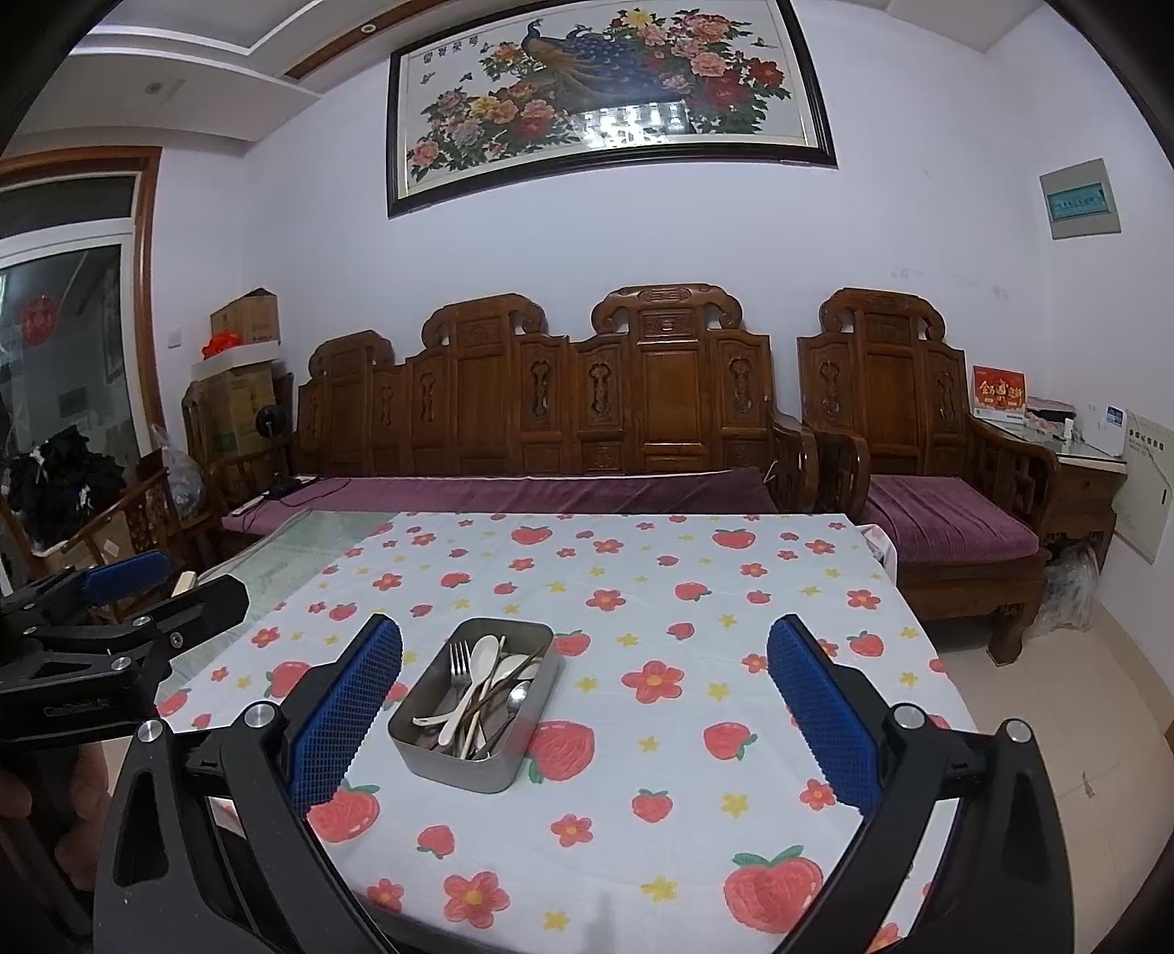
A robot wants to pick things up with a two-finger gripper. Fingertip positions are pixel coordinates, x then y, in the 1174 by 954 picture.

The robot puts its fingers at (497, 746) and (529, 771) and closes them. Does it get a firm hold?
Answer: Yes

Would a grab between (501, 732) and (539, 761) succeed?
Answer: Yes

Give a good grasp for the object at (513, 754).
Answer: [[502, 727], [541, 754]]

